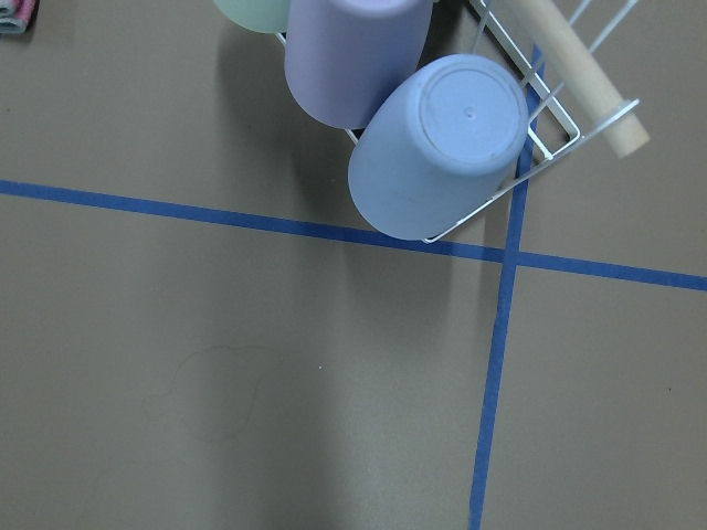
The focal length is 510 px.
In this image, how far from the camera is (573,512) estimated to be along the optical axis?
368 mm

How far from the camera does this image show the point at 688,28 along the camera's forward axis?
36.6 cm

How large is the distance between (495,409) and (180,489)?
0.235 metres

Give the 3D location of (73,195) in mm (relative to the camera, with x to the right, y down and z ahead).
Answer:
(-203, -49, 369)

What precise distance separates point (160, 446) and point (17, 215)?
19.7 centimetres

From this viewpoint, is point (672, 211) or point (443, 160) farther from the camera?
point (672, 211)

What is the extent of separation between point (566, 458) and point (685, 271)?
16.0cm

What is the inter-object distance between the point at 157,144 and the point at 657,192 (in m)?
0.362

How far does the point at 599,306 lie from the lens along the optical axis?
369 mm

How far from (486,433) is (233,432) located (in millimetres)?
183

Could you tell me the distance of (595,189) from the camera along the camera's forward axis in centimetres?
36.6

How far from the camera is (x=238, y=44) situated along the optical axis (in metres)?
0.367

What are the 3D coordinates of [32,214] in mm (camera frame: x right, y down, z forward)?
(-233, -35, 369)

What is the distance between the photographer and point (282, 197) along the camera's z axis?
36.6 cm

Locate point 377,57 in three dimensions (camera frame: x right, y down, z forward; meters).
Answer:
(0.011, -0.093, 0.232)

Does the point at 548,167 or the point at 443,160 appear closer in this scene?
the point at 443,160

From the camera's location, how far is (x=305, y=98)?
0.270 metres

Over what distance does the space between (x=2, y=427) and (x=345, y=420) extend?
0.250 metres

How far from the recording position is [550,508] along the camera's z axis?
14.48 inches

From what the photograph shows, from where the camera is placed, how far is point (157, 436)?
369mm
